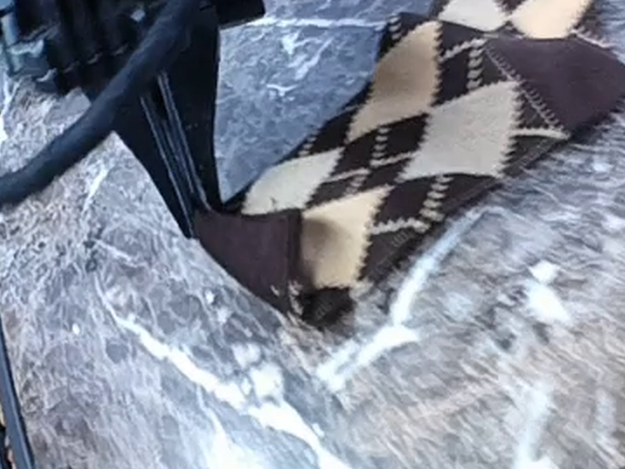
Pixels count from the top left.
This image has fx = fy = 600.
**Guess how far the diamond-pattern sock near column 448, row 113 is from the lens.
a: 0.386 m b: 0.198 m**
b

**Which is farther away in this picture, pixel column 35, row 228 or pixel column 361, row 184?
a: pixel column 361, row 184 b: pixel column 35, row 228**
b

**Is the gap between the camera and pixel column 4, row 336 smaller than 0.12 m?
a: No b: Yes**
a

**What is the distance between the camera and pixel column 448, row 268?
a: 0.171 m b: 0.344 m**
a

**Taking pixel column 289, row 389 as the reference, how far behind it is pixel column 240, row 125 in depth?
a: 0.144 m b: 0.231 m c: 0.090 m**
c

**Range to pixel column 141, row 261?
a: 0.241 m b: 0.493 m**
a

